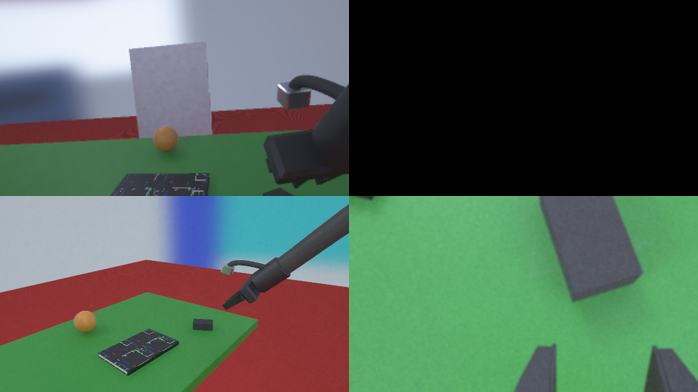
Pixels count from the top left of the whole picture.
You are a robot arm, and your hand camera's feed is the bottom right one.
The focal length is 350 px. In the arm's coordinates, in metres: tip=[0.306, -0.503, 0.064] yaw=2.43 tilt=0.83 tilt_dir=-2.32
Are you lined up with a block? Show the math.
Block: at (588, 234)
Where the gripper would land if it went straight down: (577, 370)
Offset right in the image: about 0.004 m
Offset up in the image: about 0.067 m
Image right, in the arm's axes = (cos(yaw), sin(yaw)) = (cos(2.43), sin(2.43)) = (-0.757, 0.653)
Image up, in the arm's axes = (-sin(yaw), cos(yaw)) = (-0.653, -0.757)
Move = offset right * image right + offset up * image up = 0.004 * (-0.757, 0.653) + 0.067 * (-0.653, -0.757) = (-0.047, -0.048) m
New position = tip + move = (0.306, -0.503) + (-0.047, -0.048) = (0.259, -0.551) m
Length of the move = sqrt((-0.047)^2 + (-0.048)^2) = 0.067 m
Lined up (within 0.02 m)? 0.067 >= 0.02, so no
